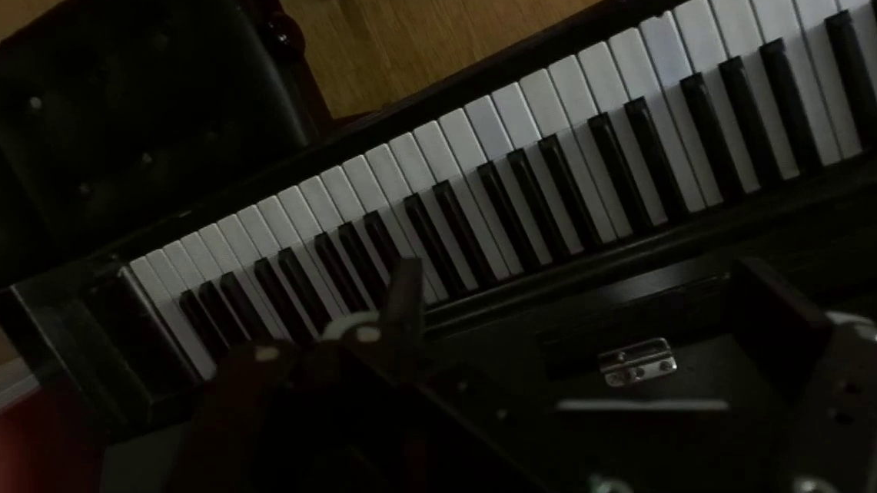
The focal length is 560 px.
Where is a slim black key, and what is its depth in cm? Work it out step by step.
Position in the image: (637, 111)
Opposite edges: (633, 100), (680, 221)
Span in the image = √((680 - 633)² + (221 - 100)²) = 130 px
Actual span ≈ 10.0 cm
Depth = focal length · actual span / span in the image = 560 · 10.0 / 130 = 43.1 cm
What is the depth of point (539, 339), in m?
0.367
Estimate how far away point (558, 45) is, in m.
0.421
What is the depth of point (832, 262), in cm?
31.6
